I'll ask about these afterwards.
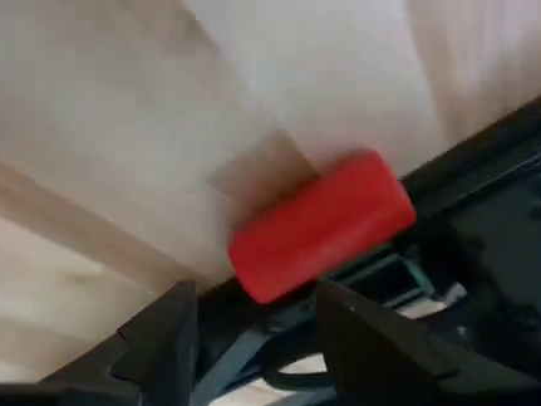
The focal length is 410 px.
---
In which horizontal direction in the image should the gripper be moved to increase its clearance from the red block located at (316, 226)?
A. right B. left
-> B. left
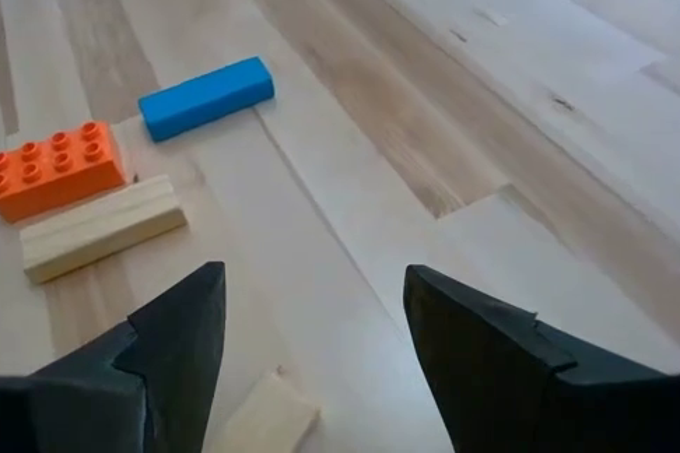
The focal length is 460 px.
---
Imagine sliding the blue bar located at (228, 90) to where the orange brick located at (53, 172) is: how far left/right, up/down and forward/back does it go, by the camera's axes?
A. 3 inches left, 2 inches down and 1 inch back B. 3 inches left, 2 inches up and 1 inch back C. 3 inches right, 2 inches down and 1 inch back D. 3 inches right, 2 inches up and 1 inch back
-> A. 3 inches left, 2 inches down and 1 inch back
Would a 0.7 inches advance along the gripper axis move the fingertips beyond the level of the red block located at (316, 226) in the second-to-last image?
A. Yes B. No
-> B. No
